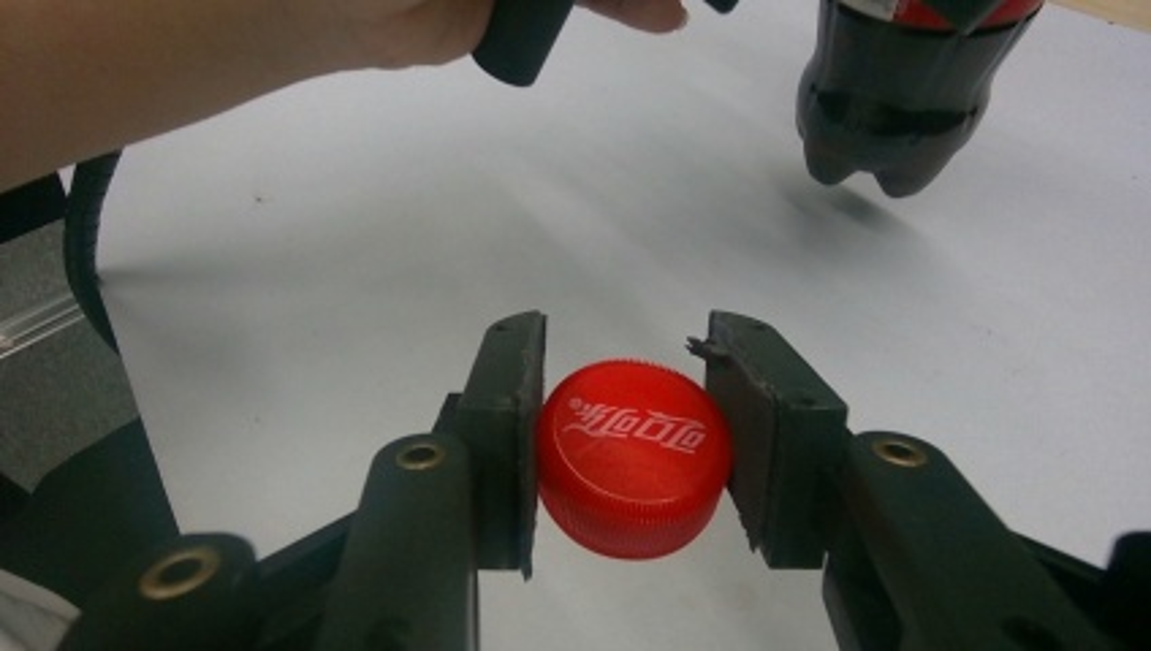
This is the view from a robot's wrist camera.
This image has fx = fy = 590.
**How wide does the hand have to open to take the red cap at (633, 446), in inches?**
Close to 1.0 in.

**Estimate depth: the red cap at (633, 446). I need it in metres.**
It's 0.078 m away.

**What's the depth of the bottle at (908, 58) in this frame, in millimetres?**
Roughly 176 mm from the viewpoint.

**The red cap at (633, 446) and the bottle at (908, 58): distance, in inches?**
It's about 6.5 in.

